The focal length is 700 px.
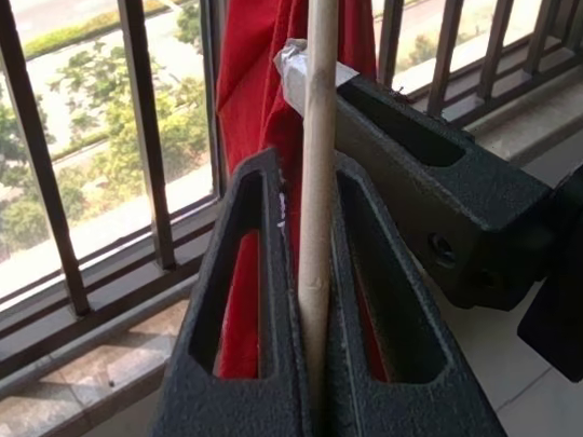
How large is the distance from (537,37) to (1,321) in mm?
847

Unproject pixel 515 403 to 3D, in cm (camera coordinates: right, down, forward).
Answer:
(29.8, 24.5, 97.7)

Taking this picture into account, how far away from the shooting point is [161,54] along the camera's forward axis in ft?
2.18

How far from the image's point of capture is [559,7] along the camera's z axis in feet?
3.59

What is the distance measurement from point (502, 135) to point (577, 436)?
41.1 centimetres

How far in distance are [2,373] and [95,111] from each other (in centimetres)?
27.5

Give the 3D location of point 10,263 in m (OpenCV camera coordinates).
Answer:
(-0.278, 0.045, 0.692)

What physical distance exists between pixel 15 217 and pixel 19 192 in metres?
0.03

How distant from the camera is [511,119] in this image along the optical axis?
104.9 centimetres

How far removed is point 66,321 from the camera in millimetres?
717

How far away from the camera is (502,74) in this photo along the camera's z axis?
1052 millimetres

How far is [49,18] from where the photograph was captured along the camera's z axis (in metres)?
0.57

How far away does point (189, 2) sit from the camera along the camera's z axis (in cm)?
65.4

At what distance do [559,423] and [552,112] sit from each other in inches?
17.07

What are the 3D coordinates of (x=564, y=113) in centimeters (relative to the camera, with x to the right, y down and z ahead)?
(39.6, -15.3, 106.0)

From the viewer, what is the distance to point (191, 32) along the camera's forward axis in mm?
676

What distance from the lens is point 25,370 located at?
2.307 ft
